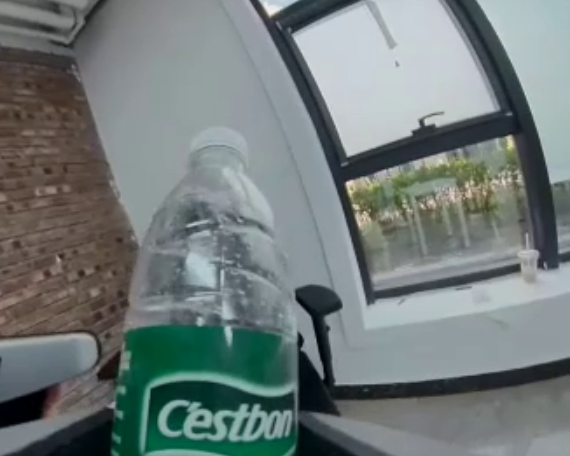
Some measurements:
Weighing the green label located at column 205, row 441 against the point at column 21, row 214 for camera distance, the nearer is the green label located at column 205, row 441.
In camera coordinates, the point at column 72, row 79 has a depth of 50.0 inches.
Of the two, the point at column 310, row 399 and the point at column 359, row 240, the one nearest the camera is the point at column 310, row 399.
